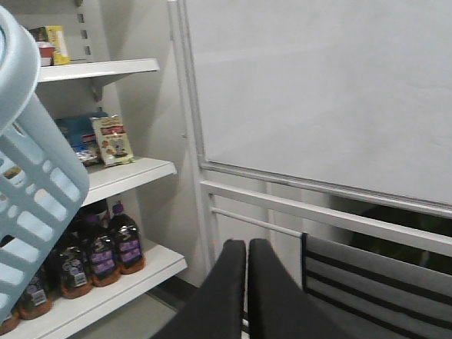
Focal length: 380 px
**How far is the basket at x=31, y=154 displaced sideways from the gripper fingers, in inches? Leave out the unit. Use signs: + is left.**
4.9

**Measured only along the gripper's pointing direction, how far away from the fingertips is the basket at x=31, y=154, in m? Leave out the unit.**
0.112

